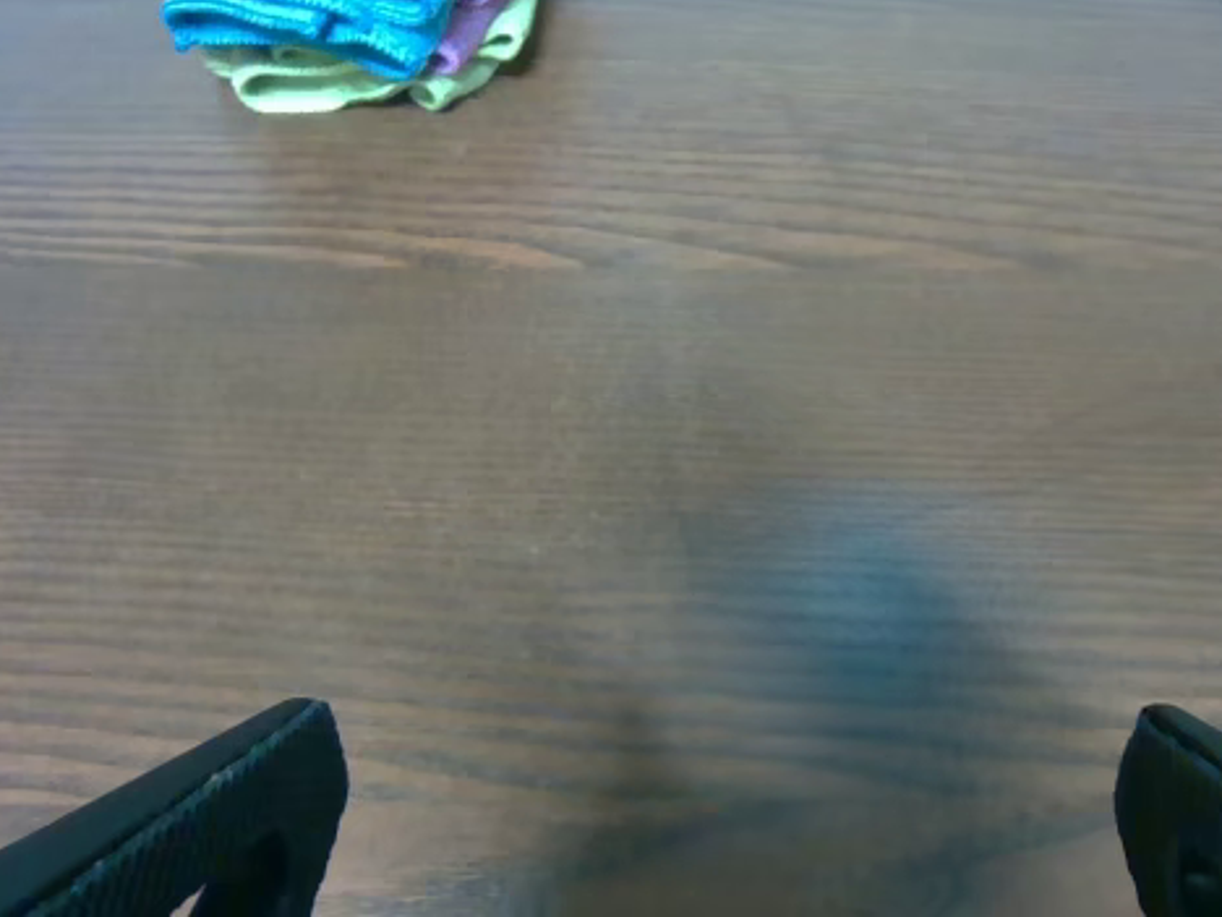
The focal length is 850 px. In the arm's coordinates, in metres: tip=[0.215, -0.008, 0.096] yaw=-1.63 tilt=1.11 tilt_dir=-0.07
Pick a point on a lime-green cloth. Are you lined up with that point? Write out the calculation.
Lime-green cloth: at (285, 79)
Going straight down, the gripper lands at: (703, 914)
Gap right in the picture: about -0.178 m
Gap up in the picture: about 0.296 m
Picture right, in the arm's axes = (cos(yaw), sin(yaw)) = (cos(-1.63), sin(-1.63)) = (-0.059, -0.998)
Picture up, in the arm's axes = (-sin(yaw), cos(yaw)) = (0.998, -0.059)
Move = gap right * picture right + gap up * picture up = -0.178 * (-0.059, -0.998) + 0.296 * (0.998, -0.059) = (0.306, 0.160) m
Target = tip + move = (0.215, -0.008) + (0.306, 0.160) = (0.521, 0.152) m
Distance to move = sqrt(0.306^2 + 0.160^2) = 0.345 m
Lined up (within 0.02 m)? 0.345 >= 0.02, so no
